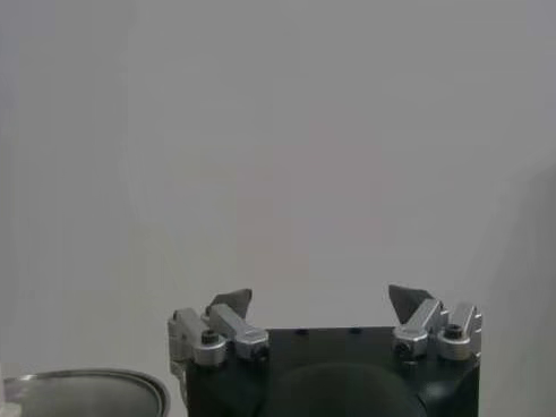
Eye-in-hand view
**Where along the depth axis is the spot at pixel (541, 226), counting from the camera? I need it in mm.**
588 mm

**Looking at this photo, what's the depth of the spot at pixel (343, 187)? I need it in mm.**
611 mm

**I'm wondering how far the spot at pixel (541, 226) is from the spot at pixel (228, 34). I need it in mm.**
616 mm

**How much distance separates the camera from the spot at pixel (170, 163)? I need it in mm.**
634 mm

**Where along the depth axis is the spot at pixel (151, 65), counting from the camera? I need it in mm.**
639 mm

**Estimate depth: the spot at pixel (164, 134). I need it in mm.**
635 mm

**Not the pixel distance, the real one: how far is the spot at pixel (164, 134) from the spot at pixel (170, 163)? I need it in mm.**
49 mm

